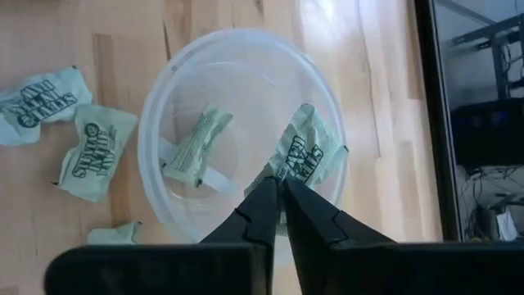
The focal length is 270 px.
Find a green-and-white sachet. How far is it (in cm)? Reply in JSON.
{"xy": [42, 102], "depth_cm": 13.4}
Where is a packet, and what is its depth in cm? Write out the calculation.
Location: (104, 124)
Edges: (83, 199), (109, 108)
Apparent span = sqrt((109 - 83)^2 + (199 - 108)^2) = 95 px
Physical span: about 5.2 cm
Depth = focal length * physical span / apparent span = 270 * 5.2 / 95 = 14.8 cm
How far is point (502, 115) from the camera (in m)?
2.159
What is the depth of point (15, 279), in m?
0.133
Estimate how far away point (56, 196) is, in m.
0.144
